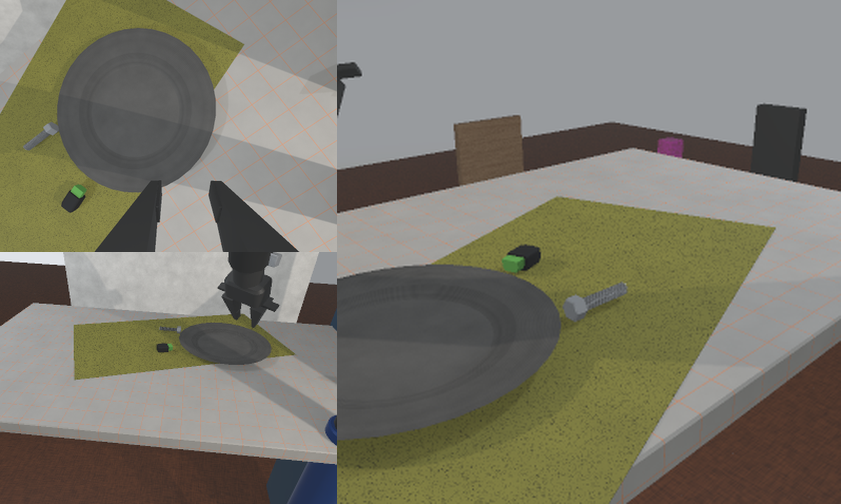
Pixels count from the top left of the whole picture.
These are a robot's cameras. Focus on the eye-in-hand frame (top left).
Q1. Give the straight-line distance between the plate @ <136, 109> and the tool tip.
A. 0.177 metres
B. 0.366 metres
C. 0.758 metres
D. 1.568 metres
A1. A

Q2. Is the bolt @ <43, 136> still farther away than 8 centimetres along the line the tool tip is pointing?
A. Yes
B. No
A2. A

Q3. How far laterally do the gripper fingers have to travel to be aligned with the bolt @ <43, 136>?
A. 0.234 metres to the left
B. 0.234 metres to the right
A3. A

